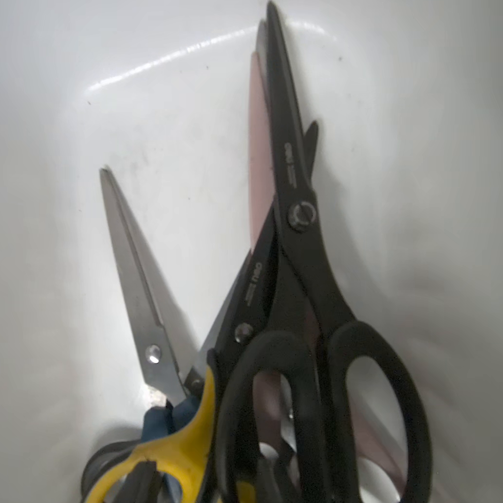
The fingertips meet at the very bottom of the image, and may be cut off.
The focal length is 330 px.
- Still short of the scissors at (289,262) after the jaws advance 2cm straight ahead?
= Yes.
